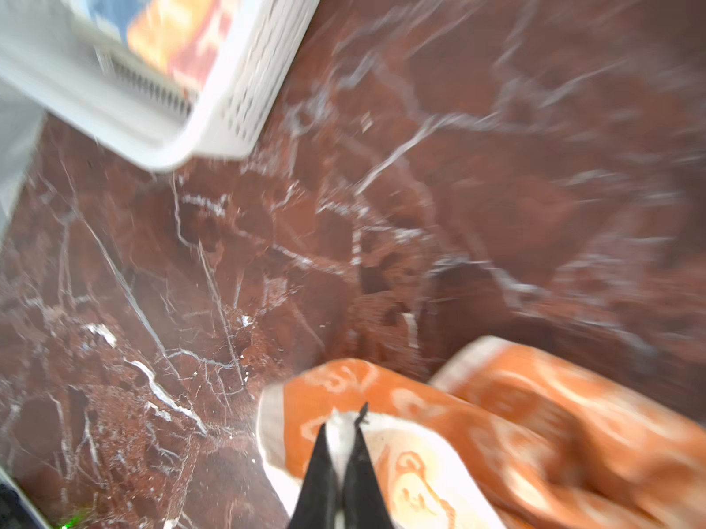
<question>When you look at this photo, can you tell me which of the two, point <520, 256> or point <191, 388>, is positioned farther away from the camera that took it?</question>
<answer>point <191, 388></answer>
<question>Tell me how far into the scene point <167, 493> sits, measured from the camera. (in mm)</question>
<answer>roughly 299 mm</answer>
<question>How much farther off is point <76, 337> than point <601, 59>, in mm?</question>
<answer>roughly 113 mm</answer>
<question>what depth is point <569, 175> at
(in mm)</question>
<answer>roughly 225 mm</answer>
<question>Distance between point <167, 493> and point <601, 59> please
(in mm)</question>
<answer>roughly 522 mm</answer>
